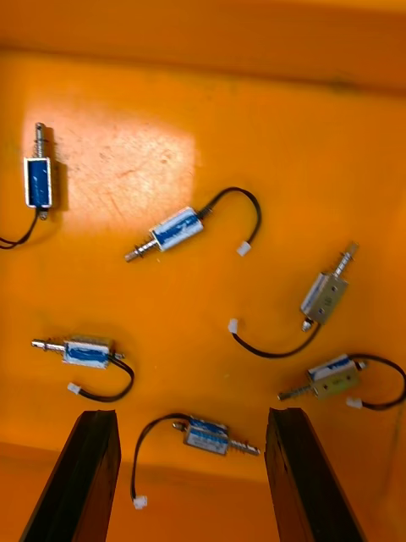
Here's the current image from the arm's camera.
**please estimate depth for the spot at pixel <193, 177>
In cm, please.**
It's roughly 21.1cm from the lens.

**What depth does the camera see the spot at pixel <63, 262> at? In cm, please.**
22.1cm or so.

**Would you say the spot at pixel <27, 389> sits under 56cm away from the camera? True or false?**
True

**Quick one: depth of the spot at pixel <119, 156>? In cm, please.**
Roughly 21.2cm.

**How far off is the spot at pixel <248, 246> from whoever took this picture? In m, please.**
Roughly 0.210m from the viewpoint.

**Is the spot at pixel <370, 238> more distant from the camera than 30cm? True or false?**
False

